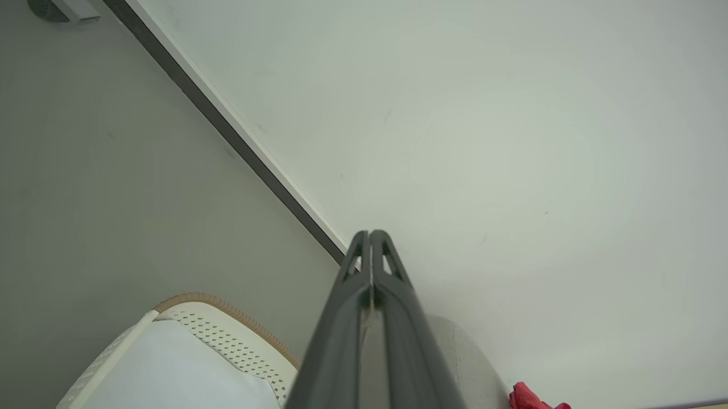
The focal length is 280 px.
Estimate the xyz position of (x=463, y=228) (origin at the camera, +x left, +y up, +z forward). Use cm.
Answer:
(-27.6, -2.9, 76.5)

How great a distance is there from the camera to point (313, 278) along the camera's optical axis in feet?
2.62

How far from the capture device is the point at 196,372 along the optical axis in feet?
1.31

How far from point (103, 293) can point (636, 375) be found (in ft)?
5.80

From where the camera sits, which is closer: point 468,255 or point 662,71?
point 662,71

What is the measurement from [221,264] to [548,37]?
2.505ft

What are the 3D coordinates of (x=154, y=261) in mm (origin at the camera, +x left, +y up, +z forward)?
(360, -75, 468)

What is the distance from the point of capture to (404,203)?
0.74 meters

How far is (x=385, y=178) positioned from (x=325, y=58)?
30.0cm

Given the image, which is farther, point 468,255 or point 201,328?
point 468,255

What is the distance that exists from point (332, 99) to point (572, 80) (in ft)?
1.57

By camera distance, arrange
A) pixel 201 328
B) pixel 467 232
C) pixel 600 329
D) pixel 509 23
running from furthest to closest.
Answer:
1. pixel 600 329
2. pixel 467 232
3. pixel 509 23
4. pixel 201 328

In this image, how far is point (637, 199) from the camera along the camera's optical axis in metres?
0.64

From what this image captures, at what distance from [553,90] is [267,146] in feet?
2.11

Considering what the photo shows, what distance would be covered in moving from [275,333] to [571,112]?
78.6 cm

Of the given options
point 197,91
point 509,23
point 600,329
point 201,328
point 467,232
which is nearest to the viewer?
point 201,328

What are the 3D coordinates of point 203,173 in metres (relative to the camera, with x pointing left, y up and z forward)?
(0.356, 0.100, 0.613)

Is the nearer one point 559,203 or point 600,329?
point 559,203

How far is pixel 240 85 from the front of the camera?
0.61 m

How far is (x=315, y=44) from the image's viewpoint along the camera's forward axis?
21.26 inches

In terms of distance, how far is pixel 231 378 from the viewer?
17.60 inches

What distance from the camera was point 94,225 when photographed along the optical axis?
41.1 cm

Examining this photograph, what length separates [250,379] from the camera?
1.546 ft
